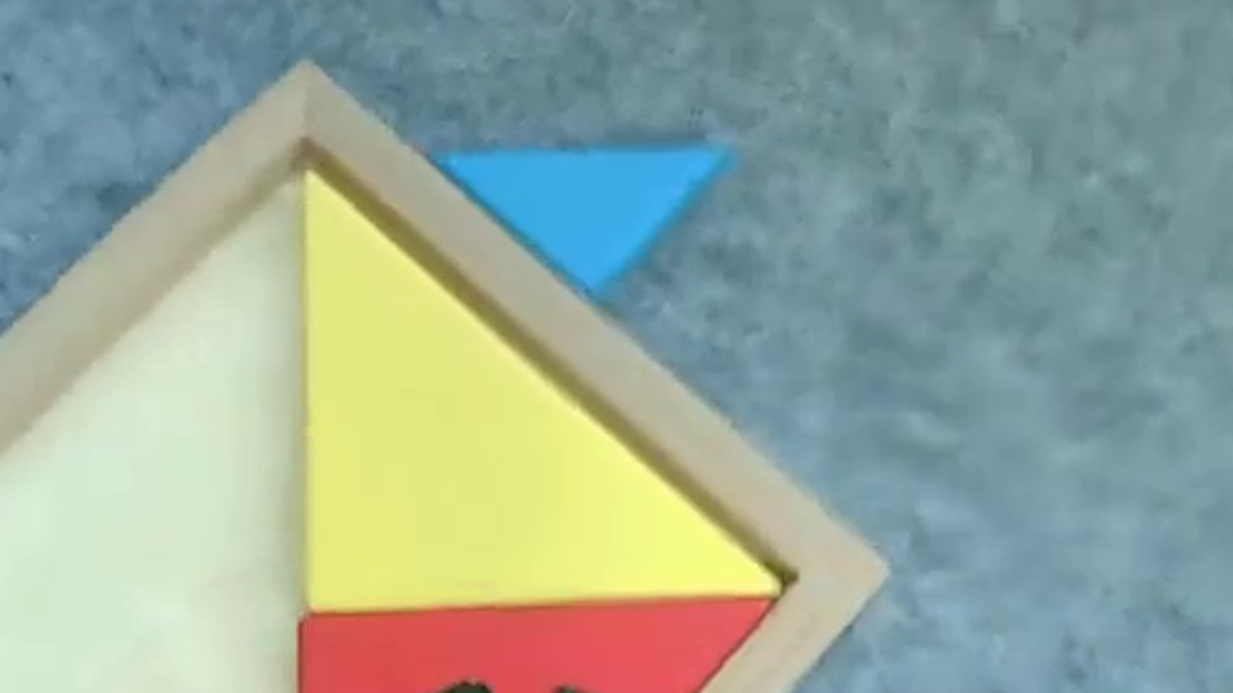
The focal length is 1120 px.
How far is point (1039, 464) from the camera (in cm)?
17.5
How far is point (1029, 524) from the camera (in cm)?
17.3
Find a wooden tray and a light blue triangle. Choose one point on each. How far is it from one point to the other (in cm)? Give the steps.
Wooden tray: at (38, 357), depth ~ 16.8 cm
Light blue triangle: at (586, 195), depth ~ 17.3 cm
Difference in the image plane ~ 8.6 cm
Depth difference = 17.3 - 16.8 = 0.5 cm
Distance = sqrt(difference in the image plane**2 + depth difference**2) = sqrt(8.6**2 + 0.5**2) = 8.6 cm
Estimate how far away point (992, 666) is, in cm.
16.9
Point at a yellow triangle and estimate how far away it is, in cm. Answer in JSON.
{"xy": [459, 442], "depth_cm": 16.4}
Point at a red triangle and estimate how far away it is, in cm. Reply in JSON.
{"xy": [359, 669], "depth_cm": 15.8}
